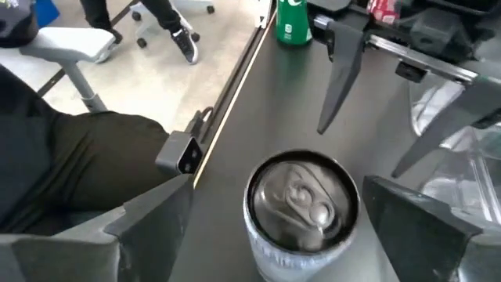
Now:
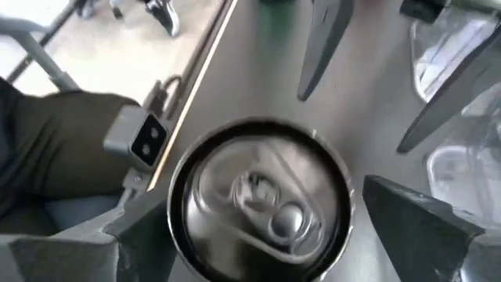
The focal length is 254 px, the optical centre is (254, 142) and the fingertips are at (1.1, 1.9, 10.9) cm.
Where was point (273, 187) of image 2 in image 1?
[310, 193]
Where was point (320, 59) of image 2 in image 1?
[336, 104]
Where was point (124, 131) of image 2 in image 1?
[173, 152]
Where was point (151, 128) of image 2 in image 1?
[192, 150]
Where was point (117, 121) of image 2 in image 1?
[166, 143]
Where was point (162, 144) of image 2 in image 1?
[198, 164]
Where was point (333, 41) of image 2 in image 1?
[345, 92]
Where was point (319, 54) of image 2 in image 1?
[335, 100]
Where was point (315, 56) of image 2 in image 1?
[332, 102]
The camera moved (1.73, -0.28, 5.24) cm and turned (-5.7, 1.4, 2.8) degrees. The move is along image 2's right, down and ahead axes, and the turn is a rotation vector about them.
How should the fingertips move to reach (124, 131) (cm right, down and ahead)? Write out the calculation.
Same point in image 1: (173, 152)
Lens distortion: small
With the camera's turn undone = (173, 152) rotated by (5.7, -1.4, -2.8) degrees = (166, 131)
Shift in x = 166 - 124 = 42 px
Pixels from centre = 166 - 254 = -88 px
Depth = (focal length * move right - pixels from centre * move ahead) / shift = (254 * 1.73 - (-88) * 5.24) / 42 = (439.42 - (-461.12)) / 42 = 900.54 / 42 = 21.4 cm
Right of the camera = (x - centre x) * depth / focal length = (124 - 254) * 21.4 / 254 = -11.0 cm
Down from the camera = (y - centre y) * depth / focal length = (131 - 142) * 21.4 / 254 = -0.9 cm
Offset = (right, down, depth) - fingertips = (-11.0, -0.9, 21.4) - (1.1, 1.9, 10.9) = (-12.1, -2.8, 10.5) cm
Would closing now pinch that exact spot? no
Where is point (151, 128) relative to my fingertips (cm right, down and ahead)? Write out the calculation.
Same point in image 1: (192, 150)
Lens distortion: small
With the camera's turn undone = (192, 150) rotated by (5.7, -1.4, -2.8) degrees = (185, 128)
Shift in x = 185 - 151 = 34 px
Pixels from centre = 185 - 254 = -69 px
Depth = (focal length * move right - pixels from centre * move ahead) / shift = (254 * 1.73 - (-69) * 5.24) / 34 = (439.42 - (-361.56)) / 34 = 800.98 / 34 = 23.6 cm
Right of the camera = (x - centre x) * depth / focal length = (151 - 254) * 23.6 / 254 = -9.6 cm
Down from the camera = (y - centre y) * depth / focal length = (128 - 142) * 23.6 / 254 = -1.3 cm
Offset = (right, down, depth) - fingertips = (-9.6, -1.3, 23.6) - (1.1, 1.9, 10.9) = (-10.7, -3.2, 12.7) cm
Would closing now pinch that exact spot? no
